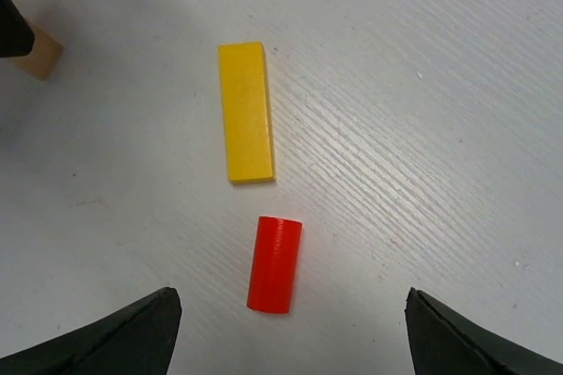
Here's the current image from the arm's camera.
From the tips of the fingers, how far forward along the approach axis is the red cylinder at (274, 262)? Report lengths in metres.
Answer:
roughly 0.057 metres
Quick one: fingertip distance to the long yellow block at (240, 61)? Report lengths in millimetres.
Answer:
roughly 150 millimetres
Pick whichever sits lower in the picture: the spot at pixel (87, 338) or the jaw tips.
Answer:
the spot at pixel (87, 338)
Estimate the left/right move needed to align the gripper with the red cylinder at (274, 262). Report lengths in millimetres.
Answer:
13 millimetres left
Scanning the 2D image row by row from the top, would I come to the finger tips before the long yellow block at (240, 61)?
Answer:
no
